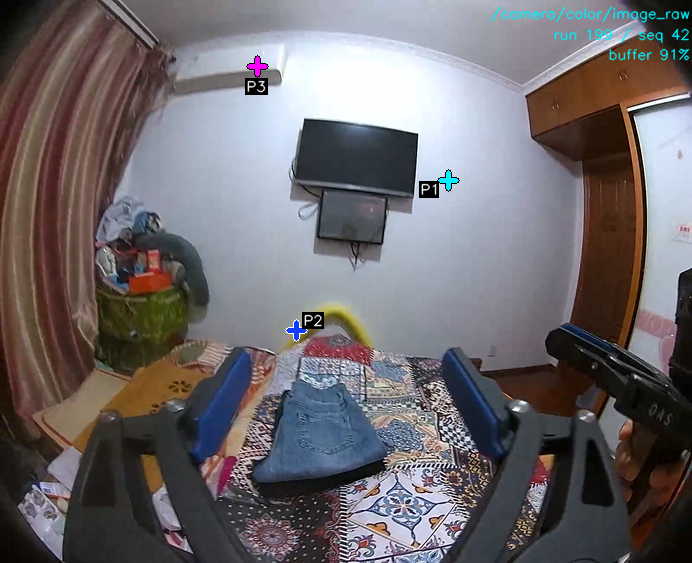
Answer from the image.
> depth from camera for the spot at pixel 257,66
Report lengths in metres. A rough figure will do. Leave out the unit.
1.3
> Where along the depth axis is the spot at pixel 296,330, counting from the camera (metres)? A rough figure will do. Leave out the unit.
1.7
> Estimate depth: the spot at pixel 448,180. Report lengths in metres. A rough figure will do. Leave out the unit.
1.6
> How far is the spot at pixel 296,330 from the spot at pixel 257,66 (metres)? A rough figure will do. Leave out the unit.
1.8
